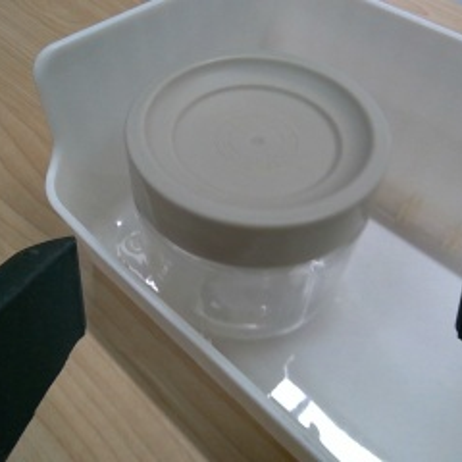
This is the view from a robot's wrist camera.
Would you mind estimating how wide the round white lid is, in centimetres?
7.2 centimeters
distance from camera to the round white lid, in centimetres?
13.1 centimeters
